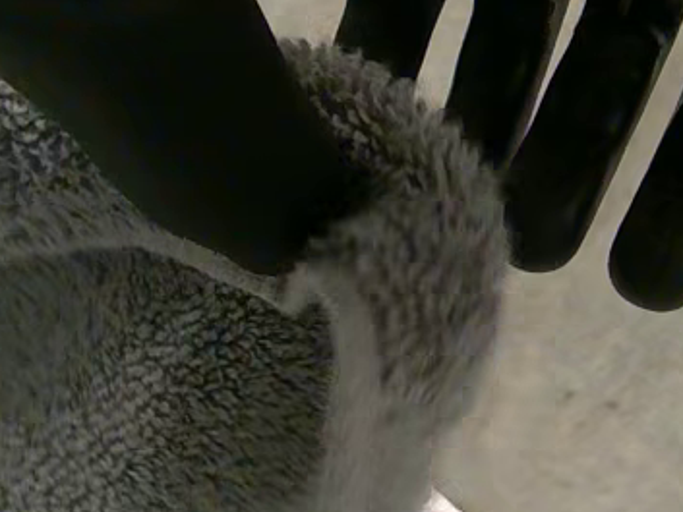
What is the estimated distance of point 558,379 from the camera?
2.145 feet

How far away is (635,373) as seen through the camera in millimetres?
613

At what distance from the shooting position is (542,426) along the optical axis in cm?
65.8

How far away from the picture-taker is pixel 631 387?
614 mm

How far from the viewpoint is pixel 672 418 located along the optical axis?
0.59 m

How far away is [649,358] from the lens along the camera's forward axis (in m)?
0.61

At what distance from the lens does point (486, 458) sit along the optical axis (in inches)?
27.11

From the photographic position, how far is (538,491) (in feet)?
2.15

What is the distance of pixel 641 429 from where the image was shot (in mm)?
605
